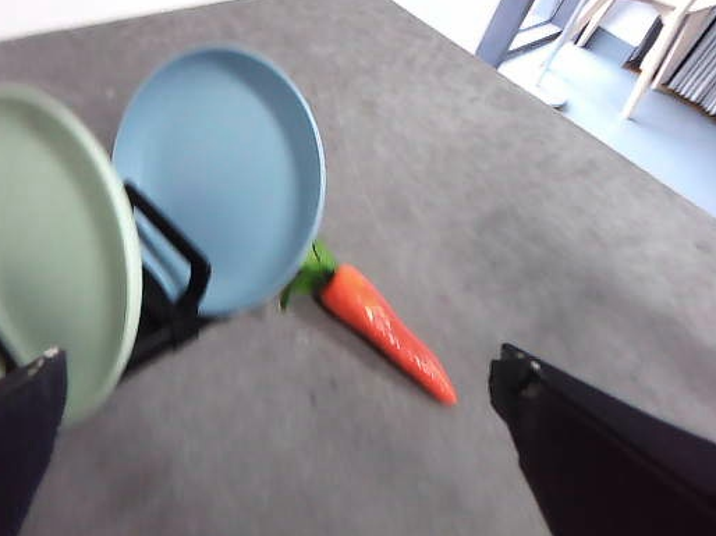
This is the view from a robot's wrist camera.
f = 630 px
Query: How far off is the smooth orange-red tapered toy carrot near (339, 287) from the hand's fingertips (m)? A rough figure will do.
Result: ~0.40 m
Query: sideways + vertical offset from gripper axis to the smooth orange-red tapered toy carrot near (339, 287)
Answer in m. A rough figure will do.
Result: Right by 0.05 m, then down by 0.15 m
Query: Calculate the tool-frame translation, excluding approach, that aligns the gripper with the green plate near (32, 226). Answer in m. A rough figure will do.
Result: Left by 0.16 m, then down by 0.06 m
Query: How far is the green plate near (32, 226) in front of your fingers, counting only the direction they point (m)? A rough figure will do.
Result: ~0.28 m
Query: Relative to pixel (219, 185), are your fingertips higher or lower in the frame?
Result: Lower
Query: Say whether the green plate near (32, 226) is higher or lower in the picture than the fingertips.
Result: Higher
